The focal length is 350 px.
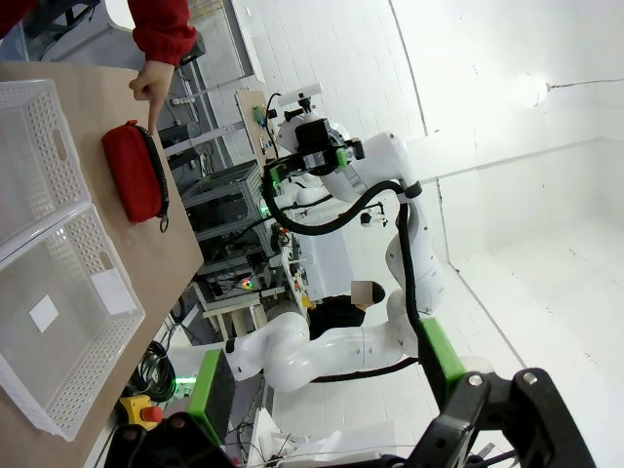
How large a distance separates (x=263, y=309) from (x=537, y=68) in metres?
4.057

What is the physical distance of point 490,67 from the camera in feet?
10.907

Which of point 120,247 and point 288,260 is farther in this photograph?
point 288,260

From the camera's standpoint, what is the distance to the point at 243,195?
101.22 inches

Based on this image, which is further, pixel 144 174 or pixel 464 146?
pixel 464 146

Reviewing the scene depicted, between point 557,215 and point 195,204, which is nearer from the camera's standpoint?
point 195,204

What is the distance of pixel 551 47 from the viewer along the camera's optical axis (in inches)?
122.09

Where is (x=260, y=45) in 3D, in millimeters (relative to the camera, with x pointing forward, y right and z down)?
(3378, -547, -2072)

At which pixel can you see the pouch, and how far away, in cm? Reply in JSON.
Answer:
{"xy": [136, 171], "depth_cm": 65.5}

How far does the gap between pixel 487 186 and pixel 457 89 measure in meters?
1.242

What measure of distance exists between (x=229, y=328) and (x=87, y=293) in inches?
104.26

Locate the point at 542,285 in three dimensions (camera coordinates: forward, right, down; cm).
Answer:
(337.3, 258.3, 51.3)

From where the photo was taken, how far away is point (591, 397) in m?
1.954

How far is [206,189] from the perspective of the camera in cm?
263.7

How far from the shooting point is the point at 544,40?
10.098ft

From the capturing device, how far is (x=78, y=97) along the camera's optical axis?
1.838 feet

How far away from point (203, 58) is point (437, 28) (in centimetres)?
257.8

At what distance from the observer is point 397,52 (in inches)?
132.15
